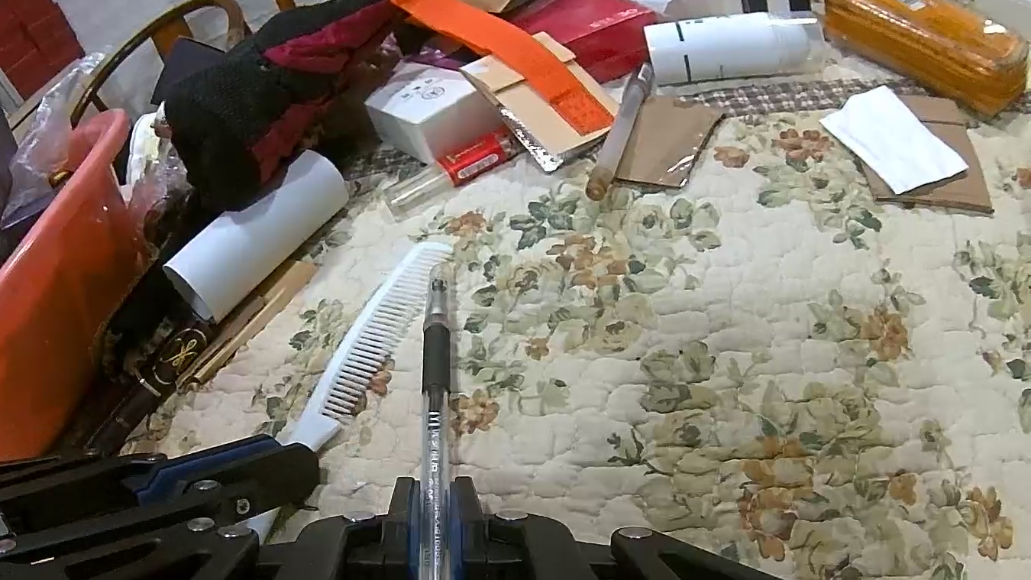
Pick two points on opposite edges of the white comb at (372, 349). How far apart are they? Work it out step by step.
Physical size ≈ 2.0 cm
Endpoints: (347, 332), (387, 359)
Apparent size = √((387 - 347)² + (359 - 332)²) = 48 px
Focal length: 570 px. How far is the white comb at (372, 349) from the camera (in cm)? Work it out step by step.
Depth = focal length · physical size / apparent size = 570 · 2.0 / 48 = 23.8 cm
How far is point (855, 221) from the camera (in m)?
0.173
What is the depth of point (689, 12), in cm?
27.2
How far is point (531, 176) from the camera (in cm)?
26.6
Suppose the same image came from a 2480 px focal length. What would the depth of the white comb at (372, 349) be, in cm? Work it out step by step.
Depth = focal length · physical size / apparent size = 2480 · 2.0 / 48 = 103.3 cm
